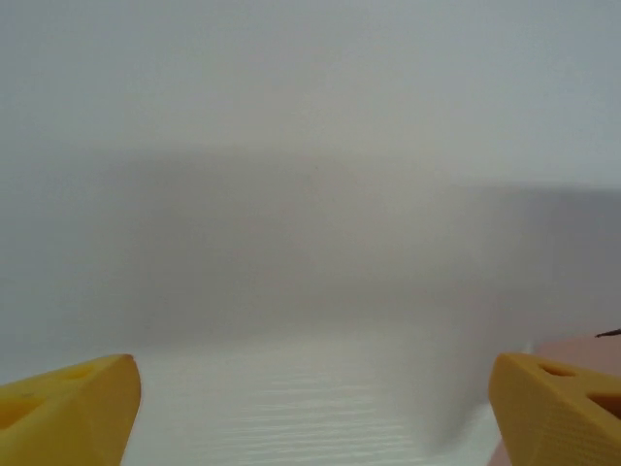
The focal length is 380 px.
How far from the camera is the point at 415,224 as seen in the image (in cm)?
20.8

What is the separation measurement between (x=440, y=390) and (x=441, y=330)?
0.03 metres

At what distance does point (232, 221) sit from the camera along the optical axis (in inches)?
7.30

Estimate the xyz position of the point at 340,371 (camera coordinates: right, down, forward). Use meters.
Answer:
(0.015, 0.064, 0.177)

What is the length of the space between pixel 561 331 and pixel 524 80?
0.547ft

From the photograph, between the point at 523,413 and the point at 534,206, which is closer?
the point at 523,413

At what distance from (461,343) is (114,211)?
0.18m

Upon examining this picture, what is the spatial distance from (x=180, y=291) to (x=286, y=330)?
0.05 meters

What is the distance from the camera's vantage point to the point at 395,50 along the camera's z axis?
0.784 feet

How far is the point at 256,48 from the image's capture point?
8.51 inches

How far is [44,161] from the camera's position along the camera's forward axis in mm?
173

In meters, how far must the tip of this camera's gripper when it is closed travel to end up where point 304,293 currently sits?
0.09

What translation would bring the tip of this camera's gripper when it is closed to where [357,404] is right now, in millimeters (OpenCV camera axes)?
(21, 44, 82)

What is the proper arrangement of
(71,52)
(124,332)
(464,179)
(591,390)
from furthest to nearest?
(464,179) → (71,52) → (124,332) → (591,390)

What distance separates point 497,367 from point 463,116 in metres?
0.19

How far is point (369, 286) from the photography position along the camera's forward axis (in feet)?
0.63

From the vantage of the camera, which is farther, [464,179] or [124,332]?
[464,179]

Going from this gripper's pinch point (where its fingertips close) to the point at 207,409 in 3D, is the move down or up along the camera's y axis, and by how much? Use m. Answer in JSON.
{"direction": "down", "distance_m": 0.040}

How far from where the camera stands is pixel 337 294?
187 mm

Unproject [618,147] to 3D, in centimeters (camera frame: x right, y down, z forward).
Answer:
(21.6, -6.0, 26.1)

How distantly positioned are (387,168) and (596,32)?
225mm

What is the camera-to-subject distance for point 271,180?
0.643ft

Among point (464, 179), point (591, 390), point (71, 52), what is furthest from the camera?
point (464, 179)

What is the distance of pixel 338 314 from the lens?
185mm

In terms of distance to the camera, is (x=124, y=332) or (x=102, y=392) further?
(x=124, y=332)

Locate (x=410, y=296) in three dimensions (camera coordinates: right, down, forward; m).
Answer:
(0.053, 0.033, 0.195)

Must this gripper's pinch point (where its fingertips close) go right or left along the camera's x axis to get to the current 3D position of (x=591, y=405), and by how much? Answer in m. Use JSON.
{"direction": "right", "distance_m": 0.048}
